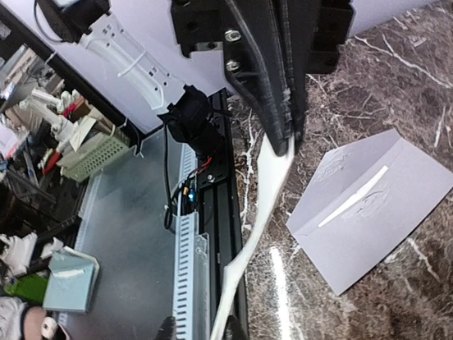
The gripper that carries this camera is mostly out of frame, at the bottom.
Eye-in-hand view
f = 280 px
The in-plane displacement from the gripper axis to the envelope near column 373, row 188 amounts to 231mm right and 58mm down.
